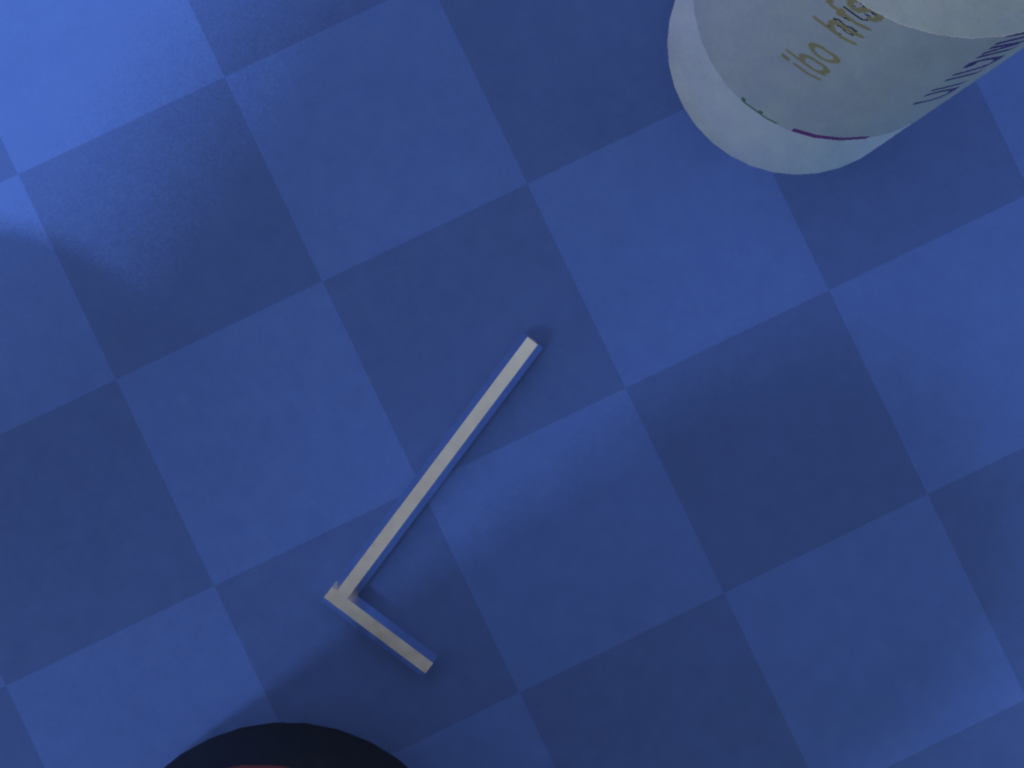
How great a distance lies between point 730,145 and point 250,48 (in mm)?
112

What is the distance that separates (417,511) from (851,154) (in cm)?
12.4

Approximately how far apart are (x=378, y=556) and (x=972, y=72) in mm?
161

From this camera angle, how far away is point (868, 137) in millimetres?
274

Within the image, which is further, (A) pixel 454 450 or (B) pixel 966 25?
(A) pixel 454 450

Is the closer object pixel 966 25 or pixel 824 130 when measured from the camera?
pixel 966 25

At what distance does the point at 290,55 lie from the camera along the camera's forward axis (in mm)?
314

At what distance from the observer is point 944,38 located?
0.661ft

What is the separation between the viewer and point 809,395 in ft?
1.030

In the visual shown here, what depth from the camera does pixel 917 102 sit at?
0.244 meters

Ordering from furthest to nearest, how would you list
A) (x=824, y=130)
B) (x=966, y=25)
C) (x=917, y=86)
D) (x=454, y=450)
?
(x=454, y=450), (x=824, y=130), (x=917, y=86), (x=966, y=25)

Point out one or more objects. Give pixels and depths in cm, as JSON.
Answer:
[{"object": "hex key", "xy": [413, 506], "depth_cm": 30.7}]

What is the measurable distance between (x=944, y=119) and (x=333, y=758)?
0.647 feet

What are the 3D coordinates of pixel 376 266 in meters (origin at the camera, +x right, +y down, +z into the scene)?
(-0.031, -0.027, 0.313)

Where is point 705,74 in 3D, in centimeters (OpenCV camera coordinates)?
(4.0, -6.4, 28.4)

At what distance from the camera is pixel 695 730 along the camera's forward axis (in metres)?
0.312

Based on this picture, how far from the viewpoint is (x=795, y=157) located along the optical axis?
29.6 centimetres

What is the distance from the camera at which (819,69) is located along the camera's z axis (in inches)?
9.19
